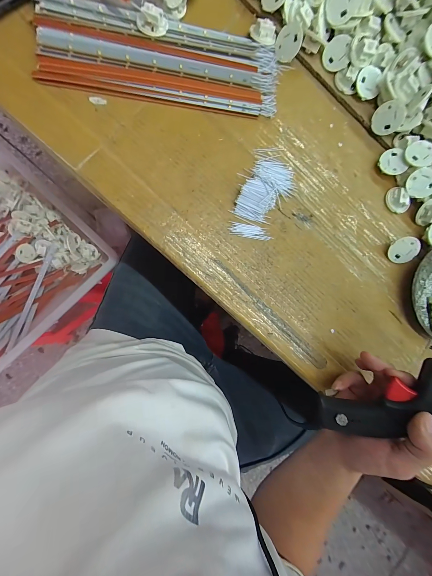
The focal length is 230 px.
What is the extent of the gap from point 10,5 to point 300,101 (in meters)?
0.38

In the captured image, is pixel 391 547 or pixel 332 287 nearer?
pixel 332 287

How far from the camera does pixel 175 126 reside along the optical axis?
303 millimetres

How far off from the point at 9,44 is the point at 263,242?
0.39 meters

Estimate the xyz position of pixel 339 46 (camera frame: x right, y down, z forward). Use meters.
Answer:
(0.173, -0.338, 0.326)

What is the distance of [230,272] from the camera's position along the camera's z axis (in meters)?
0.30

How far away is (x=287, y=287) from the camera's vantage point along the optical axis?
315 millimetres

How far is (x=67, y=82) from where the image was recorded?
11.25 inches

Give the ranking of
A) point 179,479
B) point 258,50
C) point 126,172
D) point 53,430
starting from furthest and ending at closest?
point 258,50 > point 126,172 > point 179,479 > point 53,430

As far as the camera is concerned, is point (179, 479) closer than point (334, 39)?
Yes

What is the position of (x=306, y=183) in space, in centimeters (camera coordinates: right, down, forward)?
(12.7, -14.7, 32.7)

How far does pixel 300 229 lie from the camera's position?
1.057ft

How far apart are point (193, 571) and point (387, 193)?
477mm

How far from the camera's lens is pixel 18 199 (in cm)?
50.0

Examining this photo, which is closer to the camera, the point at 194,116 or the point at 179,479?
the point at 179,479

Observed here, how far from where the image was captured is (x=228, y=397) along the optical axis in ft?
1.45

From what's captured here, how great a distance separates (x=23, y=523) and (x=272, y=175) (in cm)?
38.4

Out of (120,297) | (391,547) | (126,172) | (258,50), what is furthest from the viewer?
(391,547)

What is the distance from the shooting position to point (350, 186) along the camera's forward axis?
1.128 feet

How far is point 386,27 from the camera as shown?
1.056 ft

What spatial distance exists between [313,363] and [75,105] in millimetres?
450

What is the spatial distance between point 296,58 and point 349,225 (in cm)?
26.0

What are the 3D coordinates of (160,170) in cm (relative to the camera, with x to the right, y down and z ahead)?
(-7.1, -15.1, 29.8)
